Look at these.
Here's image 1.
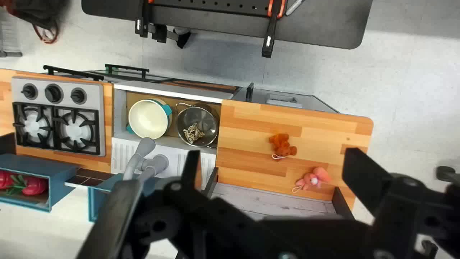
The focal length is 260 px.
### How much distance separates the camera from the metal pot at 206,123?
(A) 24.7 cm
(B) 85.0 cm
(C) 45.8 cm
(B)

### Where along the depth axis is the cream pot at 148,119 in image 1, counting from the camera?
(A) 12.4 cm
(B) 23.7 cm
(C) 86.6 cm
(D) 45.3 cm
(C)

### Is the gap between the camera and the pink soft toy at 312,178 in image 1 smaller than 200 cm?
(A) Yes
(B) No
(A)

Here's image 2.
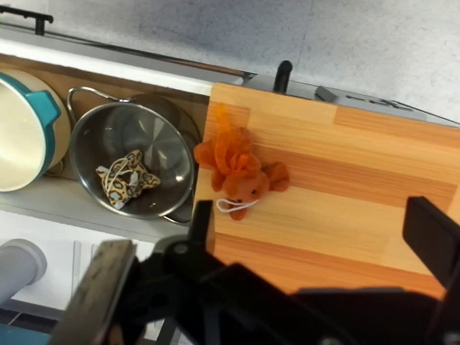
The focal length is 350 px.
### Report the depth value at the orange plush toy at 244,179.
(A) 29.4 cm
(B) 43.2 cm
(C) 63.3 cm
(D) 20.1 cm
(A)

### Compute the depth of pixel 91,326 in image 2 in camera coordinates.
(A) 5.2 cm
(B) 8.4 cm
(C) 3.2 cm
(B)

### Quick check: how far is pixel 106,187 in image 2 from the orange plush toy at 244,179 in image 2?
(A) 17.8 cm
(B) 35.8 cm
(A)

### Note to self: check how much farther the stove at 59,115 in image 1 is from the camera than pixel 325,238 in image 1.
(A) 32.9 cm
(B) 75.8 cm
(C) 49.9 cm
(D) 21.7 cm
(B)

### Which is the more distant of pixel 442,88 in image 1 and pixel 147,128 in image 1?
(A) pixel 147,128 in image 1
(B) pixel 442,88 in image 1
(B)

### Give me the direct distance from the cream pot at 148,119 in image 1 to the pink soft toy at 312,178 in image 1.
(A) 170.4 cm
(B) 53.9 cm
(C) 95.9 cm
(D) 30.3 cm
(B)

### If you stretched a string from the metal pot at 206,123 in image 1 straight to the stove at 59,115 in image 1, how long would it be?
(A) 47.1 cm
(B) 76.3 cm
(A)

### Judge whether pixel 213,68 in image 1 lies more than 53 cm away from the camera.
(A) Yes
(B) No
(A)

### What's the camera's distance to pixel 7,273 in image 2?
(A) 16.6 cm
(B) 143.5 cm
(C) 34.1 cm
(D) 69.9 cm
(C)

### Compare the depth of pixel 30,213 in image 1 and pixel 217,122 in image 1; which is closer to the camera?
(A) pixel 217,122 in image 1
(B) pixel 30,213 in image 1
(A)

